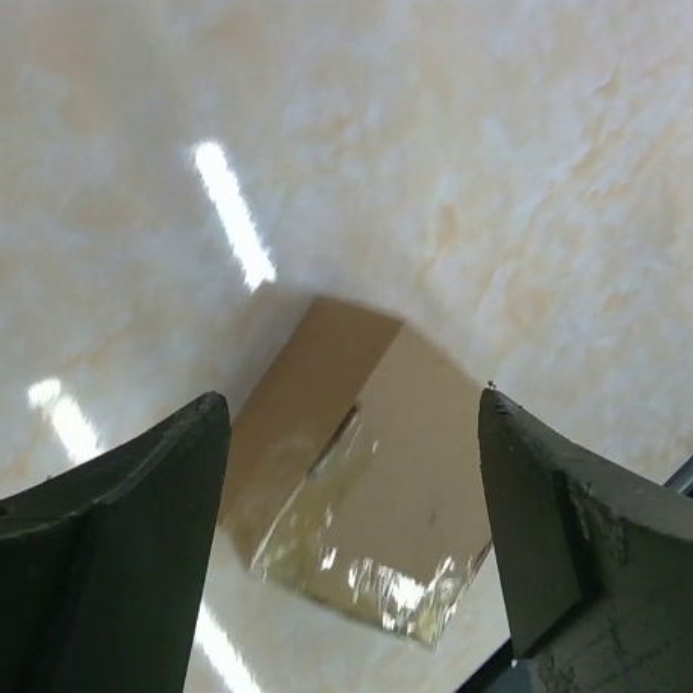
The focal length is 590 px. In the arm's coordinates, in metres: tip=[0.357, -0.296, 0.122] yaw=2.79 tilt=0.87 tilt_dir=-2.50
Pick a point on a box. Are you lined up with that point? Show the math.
Box: pixel (354, 507)
Where the gripper would land, going straight down: (211, 341)
Offset right in the picture ≈ 0.032 m
Offset up in the picture ≈ -0.055 m
Picture right, in the arm's axes = (cos(yaw), sin(yaw)) = (cos(2.79), sin(2.79)) = (-0.939, 0.344)
Picture up, in the arm's axes = (-sin(yaw), cos(yaw)) = (-0.344, -0.939)
Move = offset right * picture right + offset up * picture up = 0.032 * (-0.939, 0.344) + (-0.055) * (-0.344, -0.939) = (-0.011, 0.063) m
Target = tip + move = (0.357, -0.296) + (-0.011, 0.063) = (0.346, -0.233) m
Length of the move = sqrt((-0.011)^2 + 0.063^2) = 0.064 m
Lined up (within 0.02 m)? 0.064 >= 0.02, so no
